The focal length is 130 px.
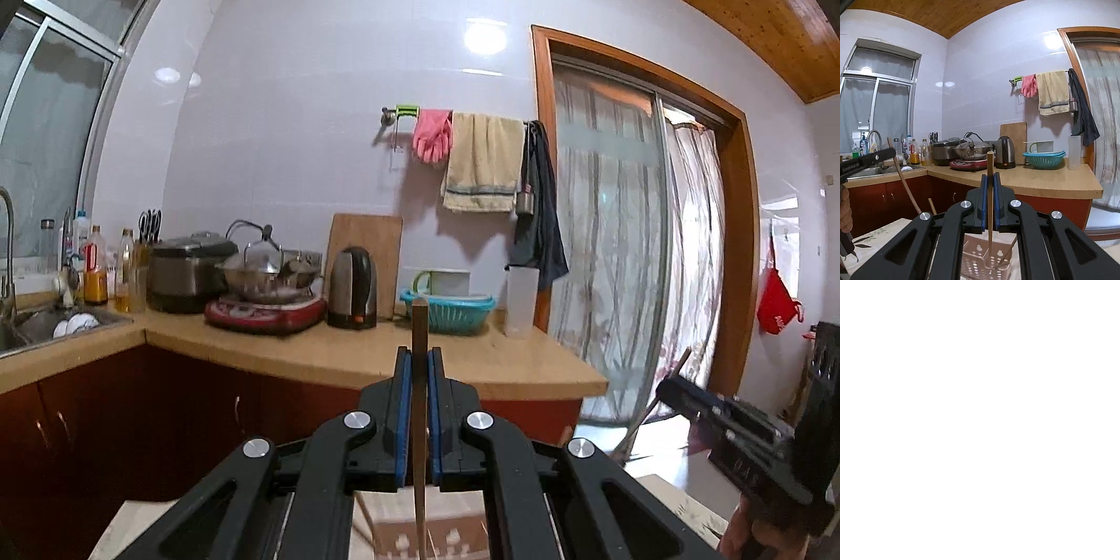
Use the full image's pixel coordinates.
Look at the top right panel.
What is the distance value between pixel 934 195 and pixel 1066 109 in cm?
125.2

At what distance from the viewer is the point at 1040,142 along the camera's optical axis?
2.785ft

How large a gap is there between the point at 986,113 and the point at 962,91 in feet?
1.64

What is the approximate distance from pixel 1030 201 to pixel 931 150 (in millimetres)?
1027

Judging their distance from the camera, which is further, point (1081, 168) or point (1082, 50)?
point (1082, 50)

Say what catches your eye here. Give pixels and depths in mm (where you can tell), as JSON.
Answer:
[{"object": "holder", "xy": [1007, 256], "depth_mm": 215}, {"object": "leaf-patterned cloth", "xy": [879, 235]}]

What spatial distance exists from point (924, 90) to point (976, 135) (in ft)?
3.26

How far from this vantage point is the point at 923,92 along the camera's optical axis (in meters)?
1.61

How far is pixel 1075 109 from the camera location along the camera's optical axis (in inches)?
28.96

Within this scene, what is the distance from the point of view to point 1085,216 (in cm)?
33.9

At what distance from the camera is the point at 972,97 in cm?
147.4

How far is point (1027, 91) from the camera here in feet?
3.10

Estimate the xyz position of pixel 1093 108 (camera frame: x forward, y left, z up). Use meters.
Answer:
(0.862, -1.035, 0.312)

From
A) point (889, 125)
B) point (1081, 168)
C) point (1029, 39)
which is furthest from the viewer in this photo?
point (889, 125)

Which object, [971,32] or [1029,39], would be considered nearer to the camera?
[1029,39]

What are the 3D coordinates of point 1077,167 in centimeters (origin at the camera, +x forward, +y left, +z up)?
(62.6, -58.6, -16.2)

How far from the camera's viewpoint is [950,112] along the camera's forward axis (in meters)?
1.72

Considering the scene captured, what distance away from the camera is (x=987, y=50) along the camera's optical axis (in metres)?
1.35
